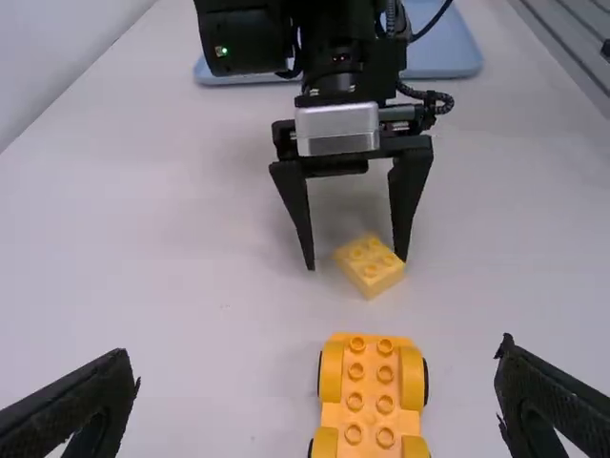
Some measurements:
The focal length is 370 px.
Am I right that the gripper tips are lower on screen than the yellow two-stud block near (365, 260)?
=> Yep.
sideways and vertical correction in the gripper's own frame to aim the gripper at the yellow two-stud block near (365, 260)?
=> 0.037 metres right, then 0.062 metres down.
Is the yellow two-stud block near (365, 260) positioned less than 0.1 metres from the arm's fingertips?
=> Nope.
